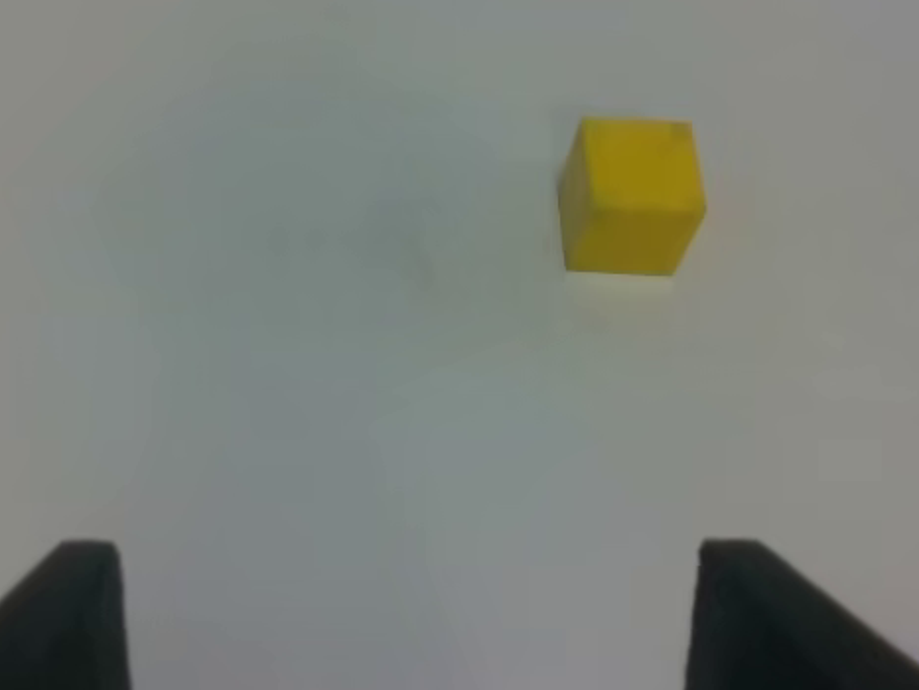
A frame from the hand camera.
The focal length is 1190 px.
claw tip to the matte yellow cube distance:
11 inches
